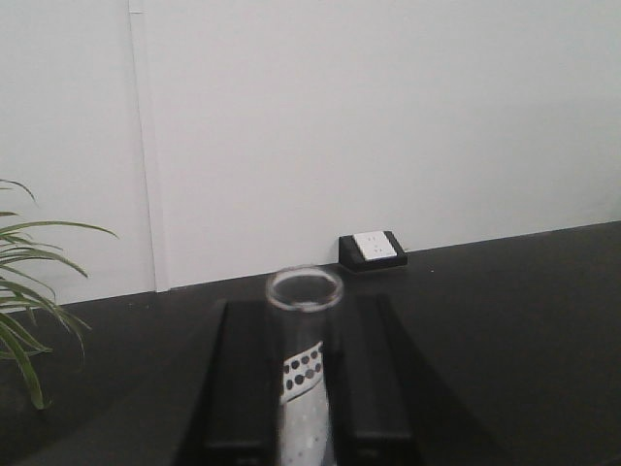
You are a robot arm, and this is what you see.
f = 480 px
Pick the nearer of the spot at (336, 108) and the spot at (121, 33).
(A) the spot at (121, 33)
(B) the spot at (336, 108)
A
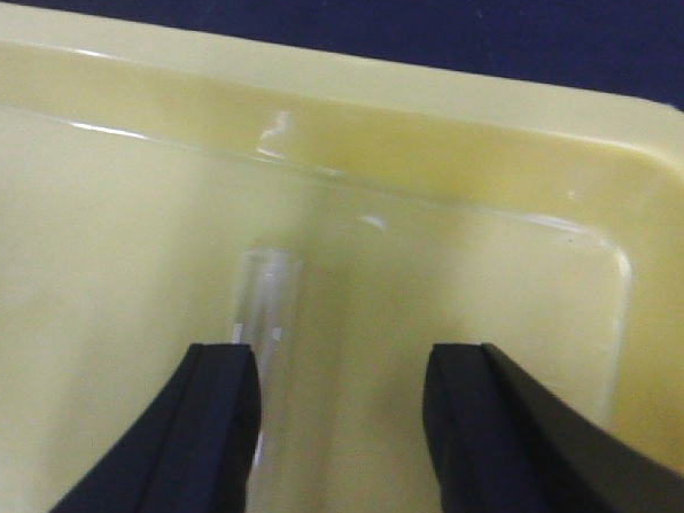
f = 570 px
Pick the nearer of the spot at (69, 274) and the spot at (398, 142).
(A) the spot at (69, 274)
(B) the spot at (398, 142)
B
